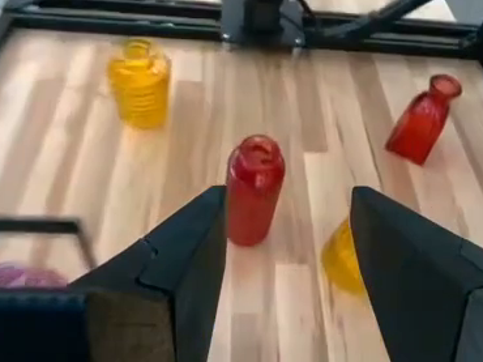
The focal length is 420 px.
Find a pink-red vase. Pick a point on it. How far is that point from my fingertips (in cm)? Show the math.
Where the fingertips would meet: at (296, 205), depth ≈ 11.0 cm
Pink-red vase: at (255, 190), depth ≈ 35.7 cm
Forward = object depth - fingertip depth = 35.7 - 11.0 = 24.7 cm
Right of the fingertips ≈ -1.2 cm
Down from the fingertips ≈ 3.0 cm
Distance = √(forward² + right² + down²) = √(24.7² + (-1.2)² + 3.0²) = 24.9 cm
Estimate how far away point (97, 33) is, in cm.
62.6
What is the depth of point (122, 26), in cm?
62.5
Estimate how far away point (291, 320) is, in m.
0.396
